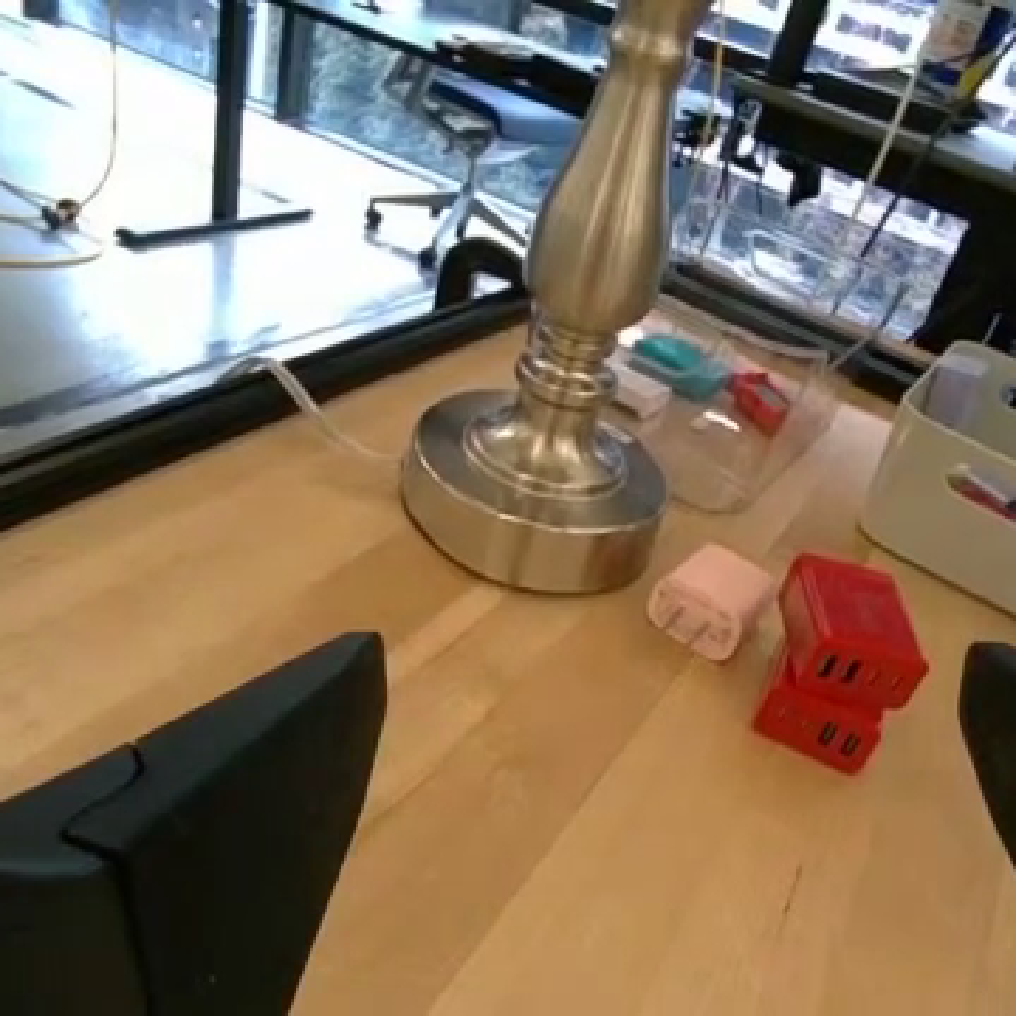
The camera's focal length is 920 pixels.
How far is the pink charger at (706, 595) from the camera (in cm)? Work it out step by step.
Physical size ≈ 4.1 cm
Edge pixels: (672, 573), (753, 625)
Size in the image = √((753 - 672)² + (625 - 573)²) = 96 px
Depth = focal length × physical size / size in the image = 920 × 4.1 / 96 = 39.3 cm
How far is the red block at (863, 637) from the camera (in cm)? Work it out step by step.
Physical size ≈ 5.7 cm
Edge pixels: (780, 613), (921, 655)
Size in the image = √((921 - 780)² + (655 - 613)²) = 147 px
Depth = focal length × physical size / size in the image = 920 × 5.7 / 147 = 35.7 cm
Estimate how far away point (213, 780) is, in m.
0.069
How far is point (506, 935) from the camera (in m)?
0.269
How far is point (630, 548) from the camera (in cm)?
42.0
